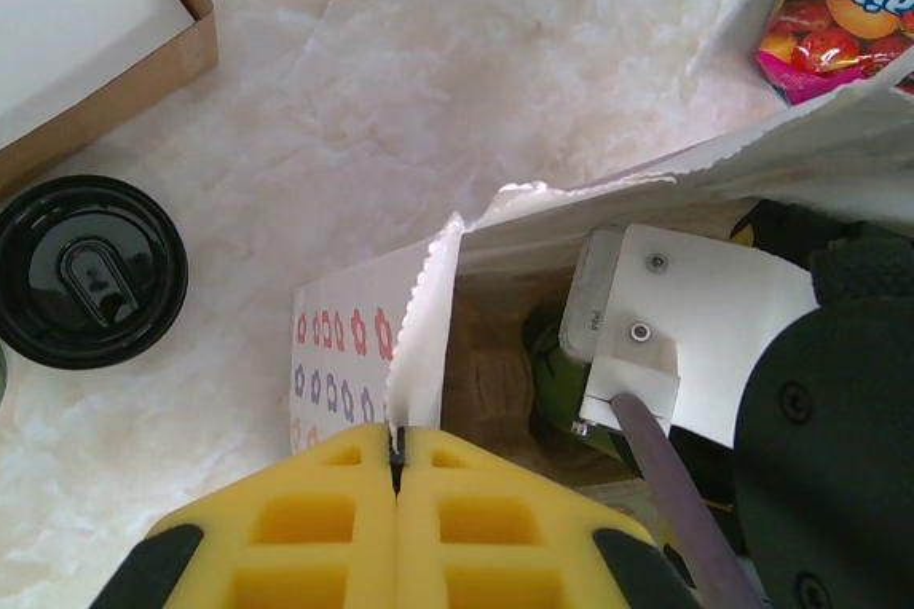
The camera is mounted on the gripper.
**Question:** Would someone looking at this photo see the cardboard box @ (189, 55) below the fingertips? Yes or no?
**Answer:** no

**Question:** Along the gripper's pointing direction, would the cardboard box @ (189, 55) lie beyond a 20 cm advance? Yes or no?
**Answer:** yes

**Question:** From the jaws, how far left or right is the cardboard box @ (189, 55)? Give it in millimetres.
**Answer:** left 107

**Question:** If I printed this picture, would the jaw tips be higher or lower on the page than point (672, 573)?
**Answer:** higher

